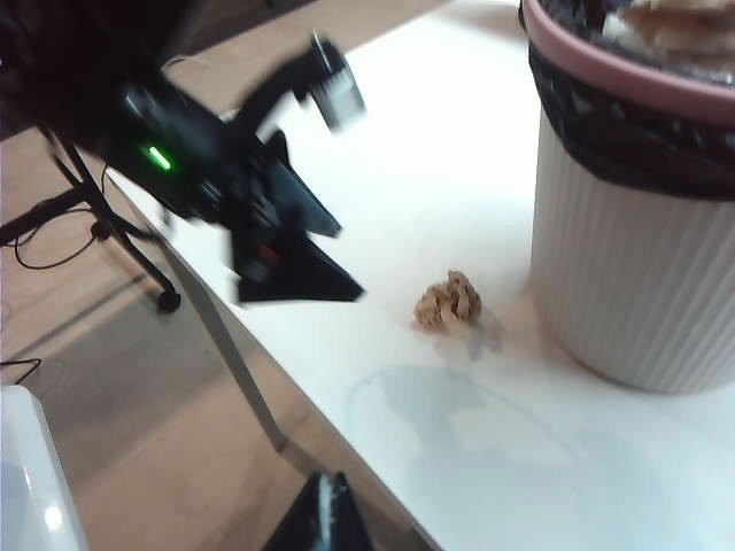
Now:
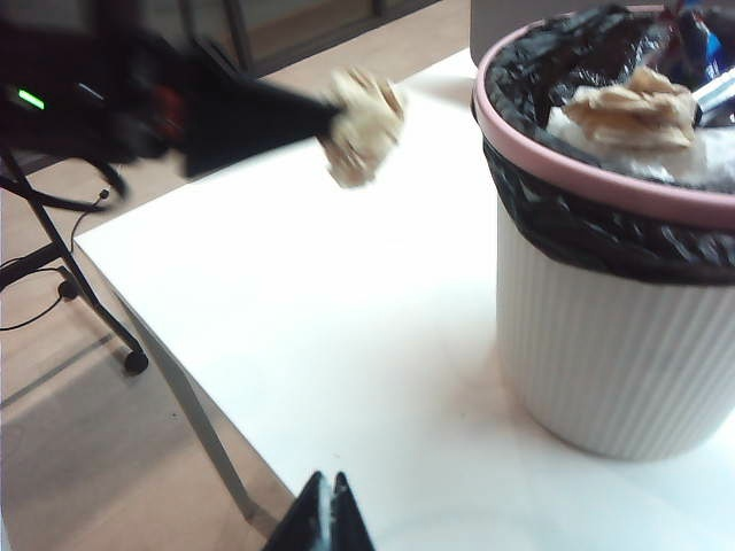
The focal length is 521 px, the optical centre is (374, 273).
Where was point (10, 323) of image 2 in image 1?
[46, 262]
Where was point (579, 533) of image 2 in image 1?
[609, 460]
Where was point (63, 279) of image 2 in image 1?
[95, 219]
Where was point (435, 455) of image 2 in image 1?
[466, 384]
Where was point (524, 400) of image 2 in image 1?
[557, 332]
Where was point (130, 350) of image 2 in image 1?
[162, 290]
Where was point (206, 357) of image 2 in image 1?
hidden
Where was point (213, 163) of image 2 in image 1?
moved
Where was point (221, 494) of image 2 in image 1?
[252, 426]
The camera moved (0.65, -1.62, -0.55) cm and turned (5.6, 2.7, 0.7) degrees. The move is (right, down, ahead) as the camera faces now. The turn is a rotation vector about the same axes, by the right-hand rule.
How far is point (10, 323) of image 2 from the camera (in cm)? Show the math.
Match in image 1: (46, 262)
Lens distortion: small
Corrected for the turn = (46, 262) rotated by (-5.6, -2.7, -0.7) degrees = (10, 318)
Shift in y = 318 - 323 = -5 px, too small to triangulate
Depth by eye: about 168.3 cm
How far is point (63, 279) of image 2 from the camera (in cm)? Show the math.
Match in image 1: (95, 219)
Lens distortion: small
Corrected for the turn = (95, 219) rotated by (-5.6, -2.7, -0.7) degrees = (64, 273)
Shift in y = 273 - 279 = -6 px, too small to triangulate
Depth by eye: about 182.4 cm
